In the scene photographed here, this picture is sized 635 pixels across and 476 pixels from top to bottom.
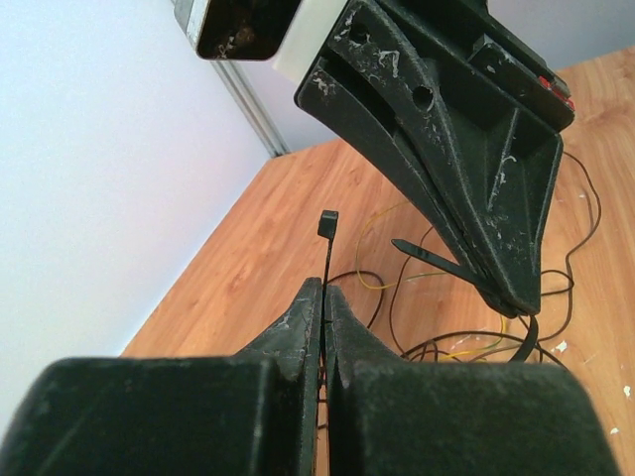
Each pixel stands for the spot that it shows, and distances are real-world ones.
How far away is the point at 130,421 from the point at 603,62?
2.145 feet

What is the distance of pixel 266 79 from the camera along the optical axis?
2.629 feet

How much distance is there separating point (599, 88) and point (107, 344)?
728 millimetres

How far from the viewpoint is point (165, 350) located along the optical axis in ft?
1.631

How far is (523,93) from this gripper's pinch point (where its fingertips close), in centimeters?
11.0

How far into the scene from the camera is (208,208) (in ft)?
2.388

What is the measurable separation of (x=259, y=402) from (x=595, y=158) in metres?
0.455

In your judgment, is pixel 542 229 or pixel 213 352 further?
pixel 213 352

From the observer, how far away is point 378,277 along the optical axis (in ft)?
1.332

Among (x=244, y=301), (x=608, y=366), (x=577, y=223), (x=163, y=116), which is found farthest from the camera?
(x=163, y=116)

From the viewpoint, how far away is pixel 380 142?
153 mm

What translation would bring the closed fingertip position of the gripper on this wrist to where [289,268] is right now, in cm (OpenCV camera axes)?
(-4.4, 1.6, 35.0)

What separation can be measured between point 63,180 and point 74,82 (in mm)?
150

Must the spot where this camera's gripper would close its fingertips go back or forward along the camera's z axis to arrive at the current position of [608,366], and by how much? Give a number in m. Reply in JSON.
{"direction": "forward", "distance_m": 0.092}

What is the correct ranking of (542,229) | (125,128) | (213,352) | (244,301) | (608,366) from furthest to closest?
(125,128)
(244,301)
(213,352)
(608,366)
(542,229)

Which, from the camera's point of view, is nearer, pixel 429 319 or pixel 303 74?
pixel 303 74

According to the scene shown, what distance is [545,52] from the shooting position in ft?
1.908

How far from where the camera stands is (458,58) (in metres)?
0.144

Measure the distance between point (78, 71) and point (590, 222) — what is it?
675 mm

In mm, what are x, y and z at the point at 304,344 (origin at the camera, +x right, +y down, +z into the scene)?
(-4, 23, 85)

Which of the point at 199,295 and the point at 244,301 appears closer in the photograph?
the point at 244,301

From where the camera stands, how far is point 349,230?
496 millimetres

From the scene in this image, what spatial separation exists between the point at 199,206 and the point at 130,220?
5.46 inches

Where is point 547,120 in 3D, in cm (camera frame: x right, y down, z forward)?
(9.1, -4.9, 15.5)

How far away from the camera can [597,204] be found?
13.27 inches

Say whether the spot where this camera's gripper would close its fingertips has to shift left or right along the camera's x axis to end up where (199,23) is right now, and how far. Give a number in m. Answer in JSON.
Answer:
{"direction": "left", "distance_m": 0.048}

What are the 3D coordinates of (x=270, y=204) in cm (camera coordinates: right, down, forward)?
(-9.2, -6.4, 67.2)
